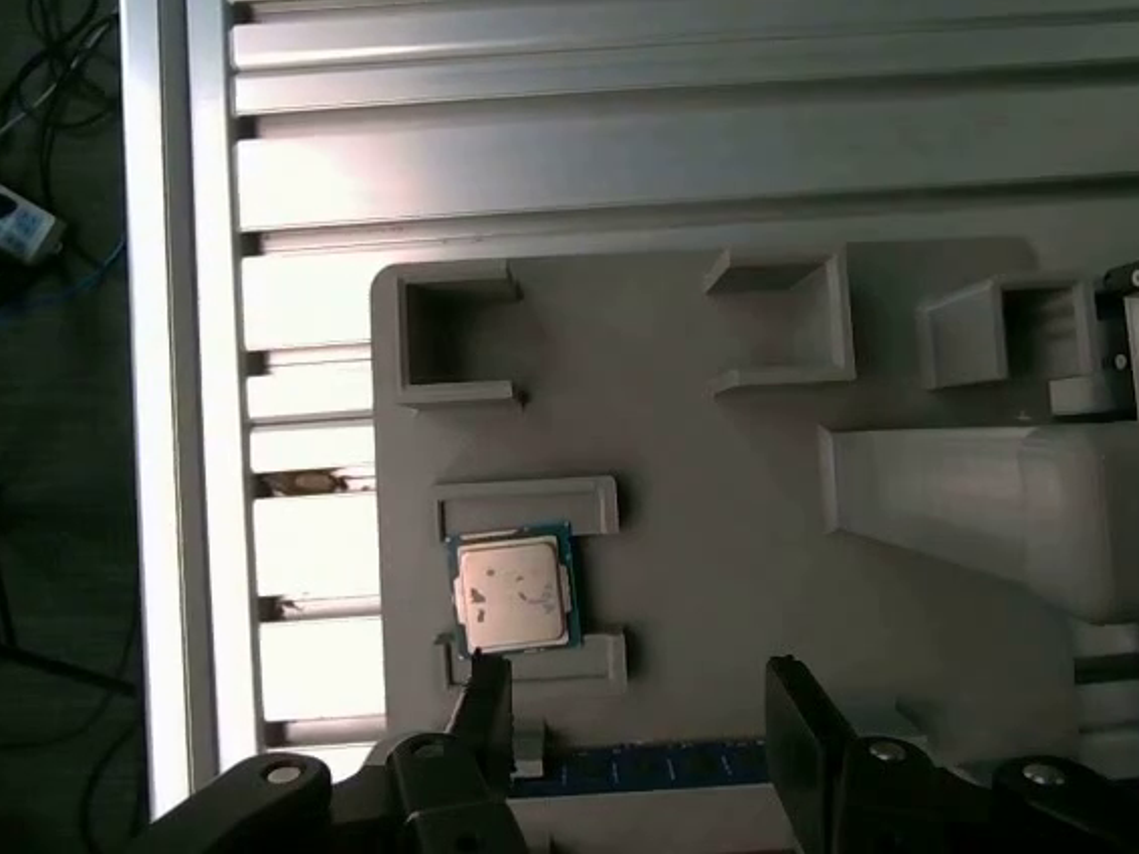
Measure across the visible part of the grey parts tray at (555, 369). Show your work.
Real size: about 15.3 cm
Opposite edges: (713, 252), (731, 735)
Size in the image = sqrt((731 - 713)^2 + (735 - 252)^2) = 483 px
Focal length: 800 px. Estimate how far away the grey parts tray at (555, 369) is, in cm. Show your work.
Distance = focal length * real size / size in the image = 800 * 15.3 / 483 = 25.3 cm
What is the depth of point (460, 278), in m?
0.222
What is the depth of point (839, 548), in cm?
25.3
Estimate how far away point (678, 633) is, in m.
0.250
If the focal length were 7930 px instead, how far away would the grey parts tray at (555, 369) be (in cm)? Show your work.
Distance = focal length * real size / size in the image = 7930 * 15.3 / 483 = 251.2 cm
